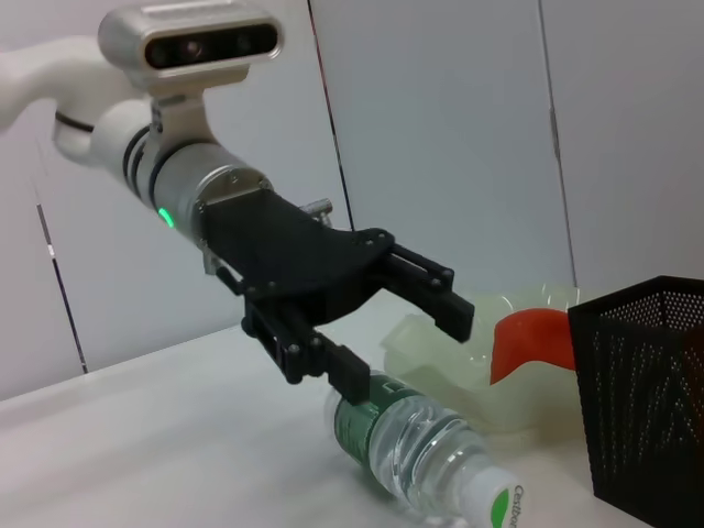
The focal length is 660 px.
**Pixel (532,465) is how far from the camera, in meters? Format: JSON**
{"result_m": 0.418}

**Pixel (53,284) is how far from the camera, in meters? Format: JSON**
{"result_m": 0.828}

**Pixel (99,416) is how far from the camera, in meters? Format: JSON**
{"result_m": 0.661}

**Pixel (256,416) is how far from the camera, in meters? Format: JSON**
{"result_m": 0.582}

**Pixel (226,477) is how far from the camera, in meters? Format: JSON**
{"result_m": 0.479}

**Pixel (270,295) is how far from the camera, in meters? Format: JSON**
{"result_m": 0.298}

